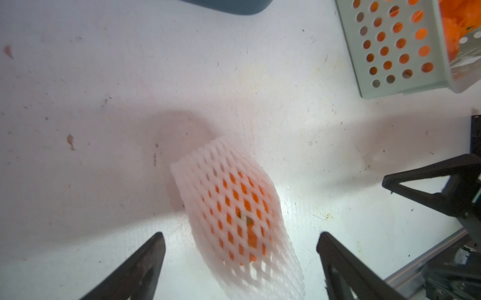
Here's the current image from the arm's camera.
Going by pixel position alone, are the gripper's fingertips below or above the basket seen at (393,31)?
In the picture, the gripper's fingertips are below the basket seen at (393,31).

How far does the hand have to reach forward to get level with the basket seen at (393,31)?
Estimated 0.139 m.

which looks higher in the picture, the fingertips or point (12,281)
In the picture, the fingertips appear higher than point (12,281).

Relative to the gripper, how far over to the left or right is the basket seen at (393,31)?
It's 0.154 m to the right.

